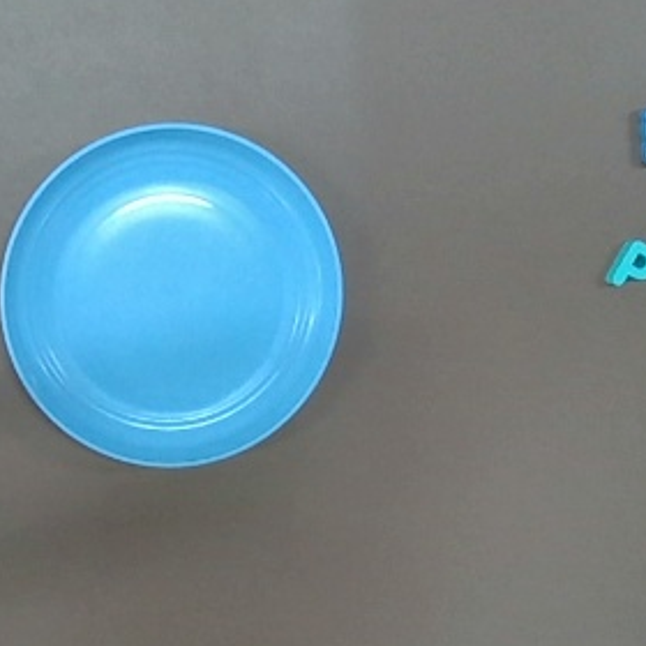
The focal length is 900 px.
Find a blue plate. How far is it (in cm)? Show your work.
Position in the image: (169, 291)
Edges: (171, 125), (171, 467)
Span in pixels = 467 − 125 = 342 px
Real span ≈ 19.7 cm
Distance from the camera = focal length × real span ÷ span in pixels = 900 × 19.7 ÷ 342 = 51.8 cm
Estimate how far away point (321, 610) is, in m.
0.605
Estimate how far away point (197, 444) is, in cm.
54.4
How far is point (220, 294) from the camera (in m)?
0.536
